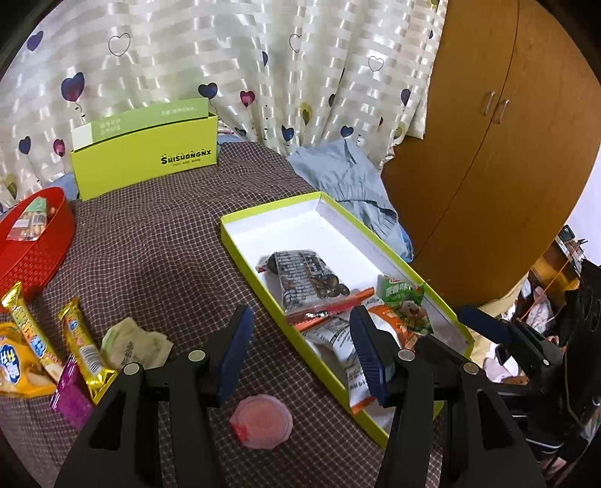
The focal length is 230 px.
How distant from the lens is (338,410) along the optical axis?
0.157 m

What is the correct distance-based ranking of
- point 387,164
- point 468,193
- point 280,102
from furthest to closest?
point 387,164 → point 468,193 → point 280,102

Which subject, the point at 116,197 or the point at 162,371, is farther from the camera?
the point at 116,197

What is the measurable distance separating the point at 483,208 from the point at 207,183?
83.3cm

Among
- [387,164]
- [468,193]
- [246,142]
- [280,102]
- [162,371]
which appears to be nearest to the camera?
[162,371]

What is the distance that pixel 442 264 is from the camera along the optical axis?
0.812 metres

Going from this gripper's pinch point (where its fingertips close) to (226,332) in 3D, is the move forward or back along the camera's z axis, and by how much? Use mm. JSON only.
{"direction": "back", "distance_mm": 38}

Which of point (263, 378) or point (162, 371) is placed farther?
point (263, 378)

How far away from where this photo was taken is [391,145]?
731 mm

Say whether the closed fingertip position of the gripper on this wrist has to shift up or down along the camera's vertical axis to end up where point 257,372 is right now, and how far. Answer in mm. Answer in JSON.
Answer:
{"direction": "down", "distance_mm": 65}

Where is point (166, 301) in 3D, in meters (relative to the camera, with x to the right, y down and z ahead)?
(-0.129, 0.049, 0.194)

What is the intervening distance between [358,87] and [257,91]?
1.026ft

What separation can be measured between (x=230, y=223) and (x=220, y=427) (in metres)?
0.202

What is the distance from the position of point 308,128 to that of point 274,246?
0.511 meters

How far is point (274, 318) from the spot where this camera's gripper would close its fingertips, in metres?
0.080

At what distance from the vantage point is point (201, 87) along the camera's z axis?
0.389 metres

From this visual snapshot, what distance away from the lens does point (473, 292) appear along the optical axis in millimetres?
716

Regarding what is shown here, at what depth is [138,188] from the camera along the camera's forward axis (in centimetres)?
30.0

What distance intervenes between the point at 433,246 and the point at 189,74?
38.98 inches

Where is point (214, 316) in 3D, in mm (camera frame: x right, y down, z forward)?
(-77, 60, 196)

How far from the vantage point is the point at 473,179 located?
599 millimetres

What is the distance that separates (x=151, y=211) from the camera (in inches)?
10.45

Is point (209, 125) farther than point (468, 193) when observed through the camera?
No

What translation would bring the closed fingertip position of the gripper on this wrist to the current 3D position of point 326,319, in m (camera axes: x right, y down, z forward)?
(0.023, 0.020, 0.048)

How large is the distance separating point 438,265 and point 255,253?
853 mm

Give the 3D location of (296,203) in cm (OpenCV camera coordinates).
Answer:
(-0.3, -6.2, 29.5)

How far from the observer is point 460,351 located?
19.5 cm
